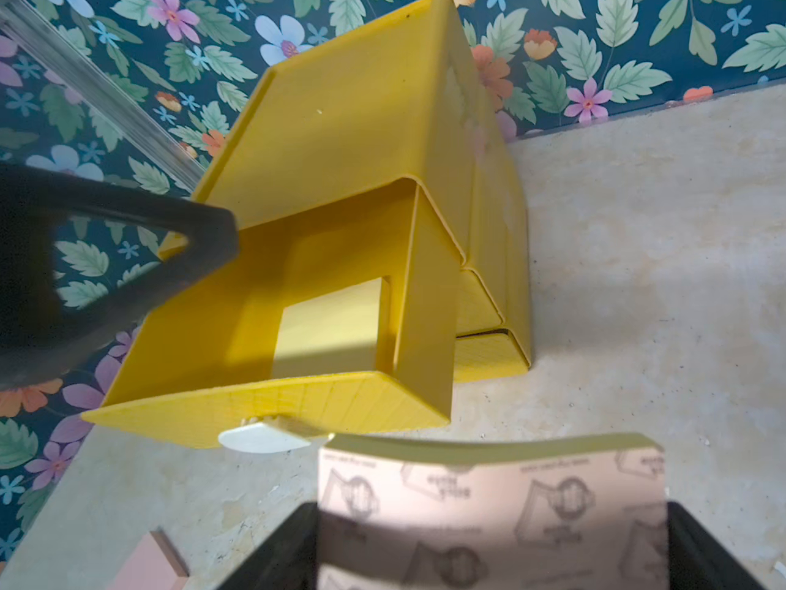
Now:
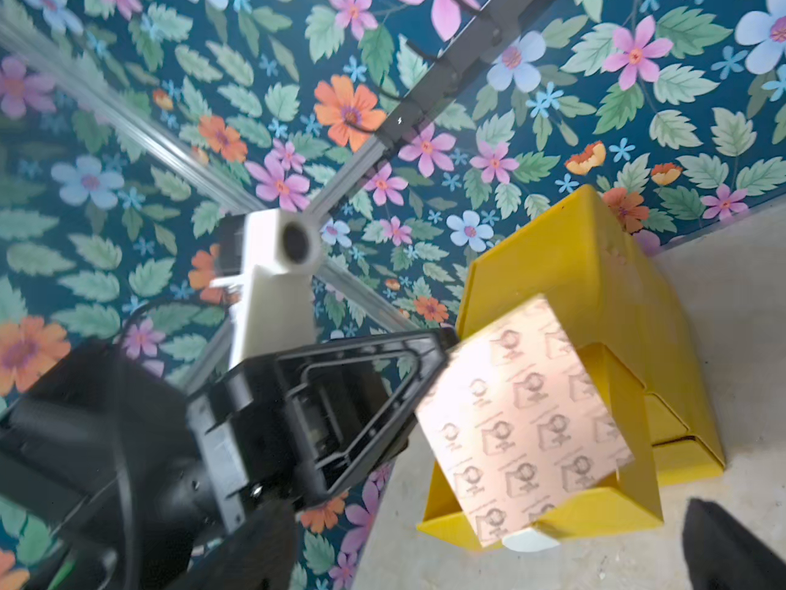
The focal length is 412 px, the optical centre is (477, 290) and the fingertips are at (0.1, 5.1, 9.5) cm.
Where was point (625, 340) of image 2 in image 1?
[449, 195]
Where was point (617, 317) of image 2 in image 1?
[446, 163]
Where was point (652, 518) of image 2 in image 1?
[435, 415]
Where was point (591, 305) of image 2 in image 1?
[414, 133]
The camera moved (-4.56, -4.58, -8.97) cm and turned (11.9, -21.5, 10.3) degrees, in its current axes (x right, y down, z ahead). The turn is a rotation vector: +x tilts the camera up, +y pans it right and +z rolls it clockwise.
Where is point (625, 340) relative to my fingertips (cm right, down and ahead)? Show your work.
Match in image 1: (449, 195)
Lens distortion: small, but non-square pixels can throw off triangulation
Estimated depth ≈ 33.0 cm
Right of the camera ≈ 11.8 cm
Down from the camera ≈ 3.7 cm
Offset = (right, down, depth) - fingertips = (11.8, 3.7, 33.0) - (0.1, 5.1, 9.5) = (11.7, -1.4, 23.5) cm
If I closed now, would that point be between the fingertips? no
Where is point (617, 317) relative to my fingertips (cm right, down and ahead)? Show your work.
Match in image 1: (446, 163)
Lens distortion: small, but non-square pixels can throw off triangulation
Estimated depth ≈ 33.5 cm
Right of the camera ≈ 11.4 cm
Down from the camera ≈ 2.0 cm
Offset = (right, down, depth) - fingertips = (11.4, 2.0, 33.5) - (0.1, 5.1, 9.5) = (11.3, -3.1, 24.0) cm
If I closed now, would that point be between the fingertips? no
